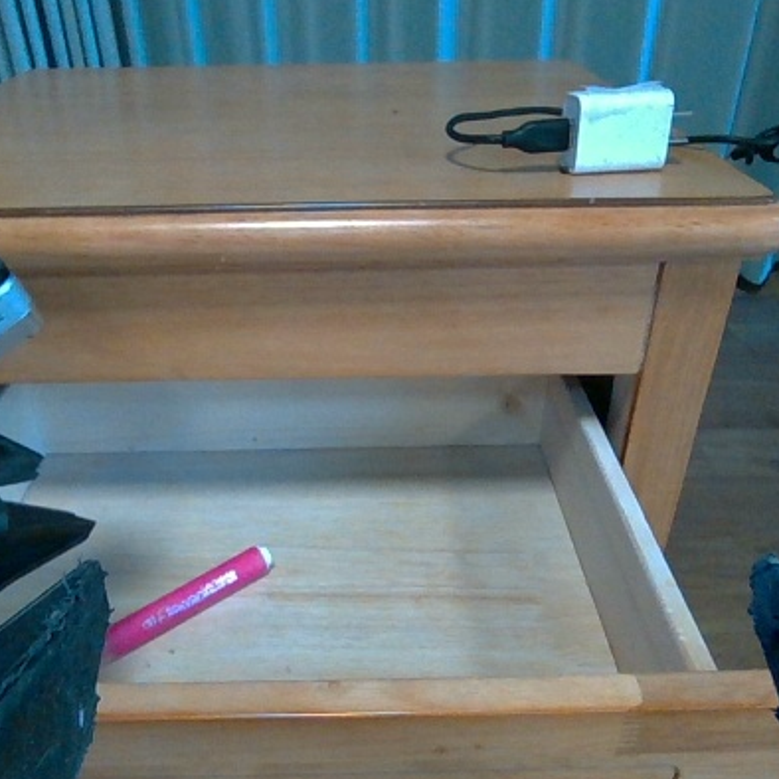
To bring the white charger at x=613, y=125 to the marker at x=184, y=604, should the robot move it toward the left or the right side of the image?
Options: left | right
left
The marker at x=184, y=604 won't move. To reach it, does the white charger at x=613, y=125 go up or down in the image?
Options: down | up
down
